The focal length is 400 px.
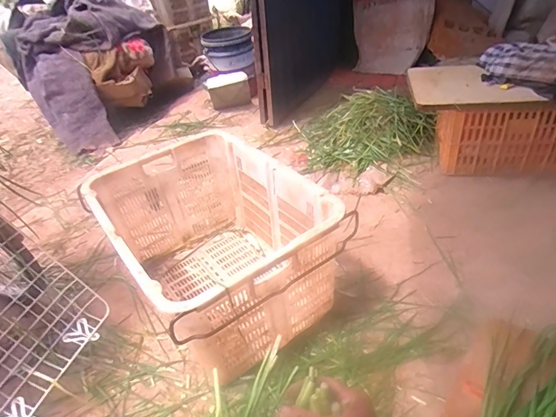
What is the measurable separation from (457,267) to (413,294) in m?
0.209

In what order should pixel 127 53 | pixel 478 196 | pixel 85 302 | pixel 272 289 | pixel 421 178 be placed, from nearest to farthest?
1. pixel 272 289
2. pixel 85 302
3. pixel 478 196
4. pixel 421 178
5. pixel 127 53

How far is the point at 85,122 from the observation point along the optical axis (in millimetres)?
2433

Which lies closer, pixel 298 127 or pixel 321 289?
pixel 321 289

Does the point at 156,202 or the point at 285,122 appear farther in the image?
the point at 285,122

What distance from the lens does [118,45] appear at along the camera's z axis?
8.355 ft

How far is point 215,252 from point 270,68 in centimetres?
125.9

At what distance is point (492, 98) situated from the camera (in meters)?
1.506

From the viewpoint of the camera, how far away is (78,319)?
109.8cm

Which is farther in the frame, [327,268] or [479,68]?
[479,68]

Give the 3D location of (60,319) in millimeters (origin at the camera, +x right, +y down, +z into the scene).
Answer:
(-575, 297, 1062)

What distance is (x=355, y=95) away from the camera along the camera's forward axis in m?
2.184

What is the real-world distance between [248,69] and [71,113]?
44.84 inches

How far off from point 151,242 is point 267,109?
1187mm

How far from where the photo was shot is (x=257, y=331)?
97.1cm

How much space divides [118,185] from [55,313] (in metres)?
0.446

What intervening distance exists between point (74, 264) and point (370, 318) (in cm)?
111.0

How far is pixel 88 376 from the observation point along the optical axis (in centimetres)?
110.3

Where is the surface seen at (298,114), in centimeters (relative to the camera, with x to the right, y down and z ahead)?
(13.3, -58.3, 248.7)

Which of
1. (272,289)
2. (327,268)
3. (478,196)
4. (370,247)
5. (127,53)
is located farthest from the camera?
(127,53)

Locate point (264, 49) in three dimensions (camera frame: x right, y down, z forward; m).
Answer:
(-0.070, -0.849, 2.169)

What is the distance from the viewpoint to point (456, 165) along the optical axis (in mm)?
1732

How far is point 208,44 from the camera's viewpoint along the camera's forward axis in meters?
2.668
